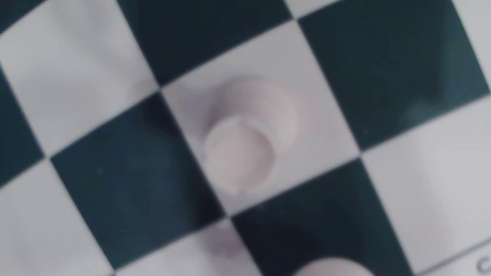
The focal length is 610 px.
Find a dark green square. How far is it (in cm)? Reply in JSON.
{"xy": [313, 245], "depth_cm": 15.4}
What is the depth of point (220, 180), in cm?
11.4
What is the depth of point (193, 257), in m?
0.154
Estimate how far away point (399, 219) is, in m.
0.152
